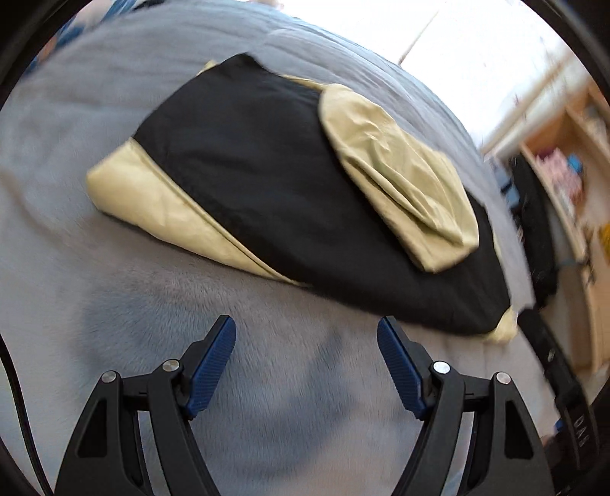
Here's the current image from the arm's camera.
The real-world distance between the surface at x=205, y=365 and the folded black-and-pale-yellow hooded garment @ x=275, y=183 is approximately 0.135 metres.
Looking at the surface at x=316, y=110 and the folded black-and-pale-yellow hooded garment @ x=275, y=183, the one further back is the surface at x=316, y=110.
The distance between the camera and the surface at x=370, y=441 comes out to 0.134 metres.
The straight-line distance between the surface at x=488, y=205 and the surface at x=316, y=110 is 0.598 metres.
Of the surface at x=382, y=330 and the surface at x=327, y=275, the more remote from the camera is the surface at x=327, y=275.
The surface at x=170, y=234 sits 0.125 metres from the camera.
